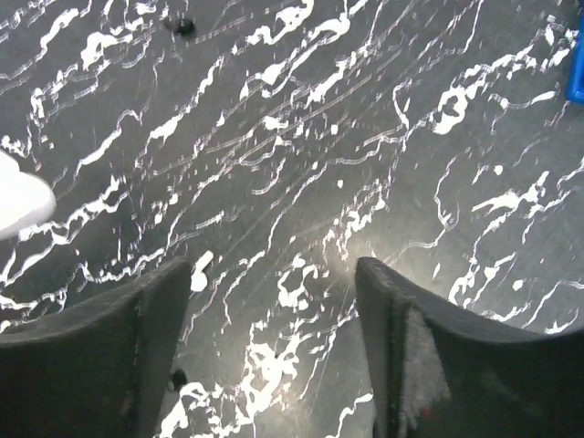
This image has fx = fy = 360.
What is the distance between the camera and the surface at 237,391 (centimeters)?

Approx. 28.3 cm.

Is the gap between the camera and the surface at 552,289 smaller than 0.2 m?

No.

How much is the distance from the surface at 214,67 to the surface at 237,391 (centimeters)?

Approx. 28.6 cm.

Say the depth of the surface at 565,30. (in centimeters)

Approx. 29.7 cm.

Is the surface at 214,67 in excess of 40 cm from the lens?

No.

